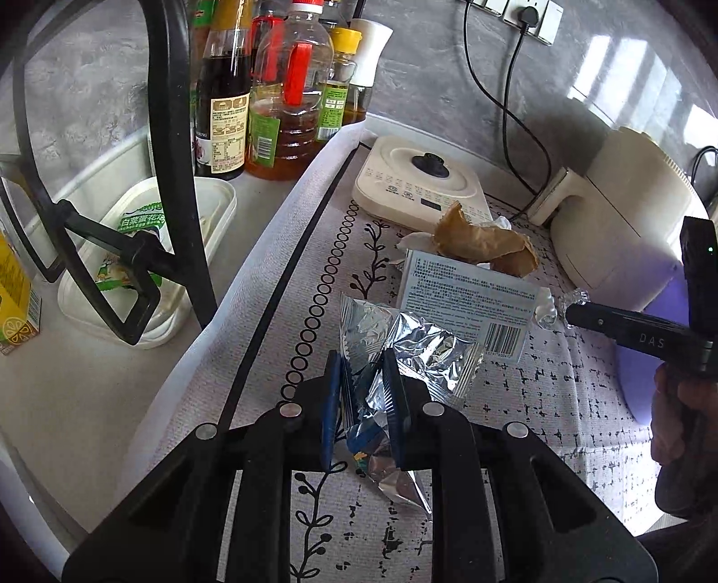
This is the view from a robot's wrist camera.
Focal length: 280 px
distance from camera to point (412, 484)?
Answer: 0.127 metres.
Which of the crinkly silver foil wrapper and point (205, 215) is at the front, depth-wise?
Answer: It looks like the crinkly silver foil wrapper is nearer.
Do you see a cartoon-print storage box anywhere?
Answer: no
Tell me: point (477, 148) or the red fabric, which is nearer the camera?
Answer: I can't spot any red fabric.
